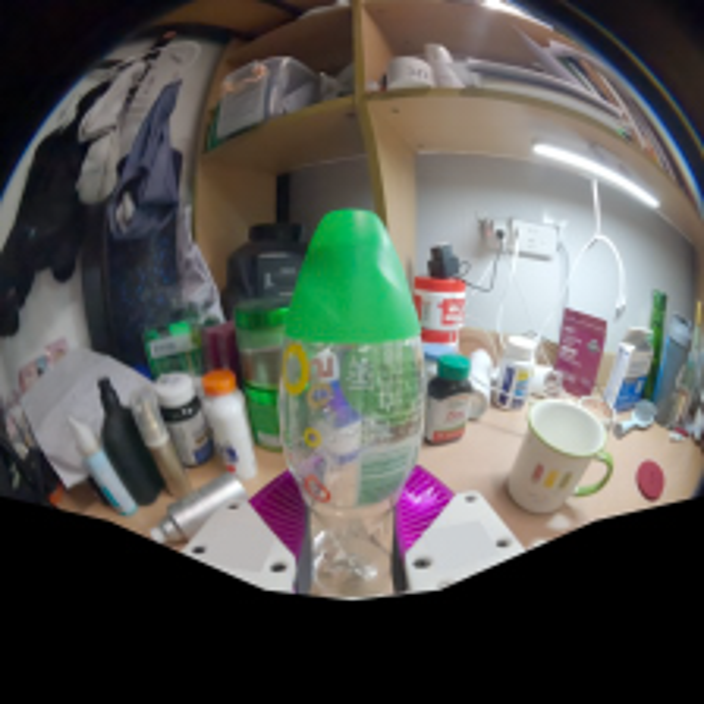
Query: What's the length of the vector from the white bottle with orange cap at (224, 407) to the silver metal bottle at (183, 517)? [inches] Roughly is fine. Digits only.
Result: 5
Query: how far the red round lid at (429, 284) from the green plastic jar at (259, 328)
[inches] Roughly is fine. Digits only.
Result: 12
